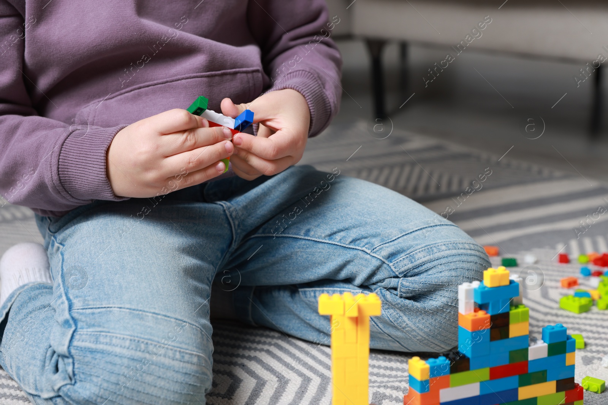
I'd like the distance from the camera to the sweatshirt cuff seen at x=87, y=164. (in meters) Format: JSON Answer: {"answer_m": 0.674}
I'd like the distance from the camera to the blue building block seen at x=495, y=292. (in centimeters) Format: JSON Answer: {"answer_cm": 58.0}
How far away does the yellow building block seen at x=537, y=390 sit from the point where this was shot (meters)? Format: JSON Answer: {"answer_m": 0.610}
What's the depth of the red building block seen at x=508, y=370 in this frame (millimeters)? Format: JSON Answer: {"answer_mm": 599}
